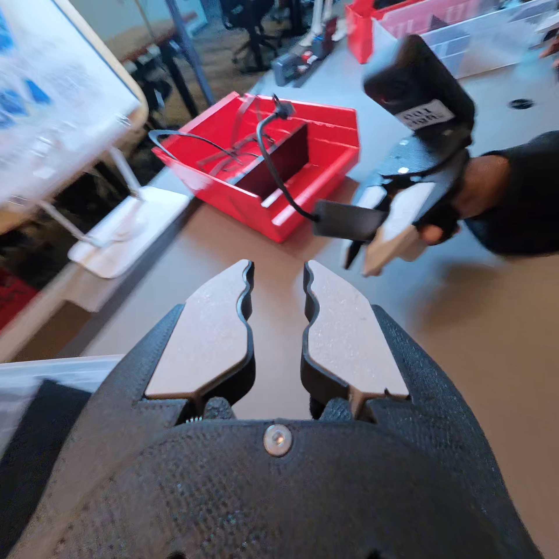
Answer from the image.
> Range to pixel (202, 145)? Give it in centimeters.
Approximately 47.6 centimetres.
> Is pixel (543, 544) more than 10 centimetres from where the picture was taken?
yes
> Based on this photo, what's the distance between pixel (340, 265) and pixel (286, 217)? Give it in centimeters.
roughly 10.3 centimetres
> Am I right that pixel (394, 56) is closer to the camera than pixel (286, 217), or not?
yes
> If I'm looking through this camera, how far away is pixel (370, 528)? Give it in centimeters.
I'd say 3.9 centimetres.
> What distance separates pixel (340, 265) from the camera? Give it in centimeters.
Looks like 33.1 centimetres.
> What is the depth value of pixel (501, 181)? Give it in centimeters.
Depth: 24.2 centimetres.
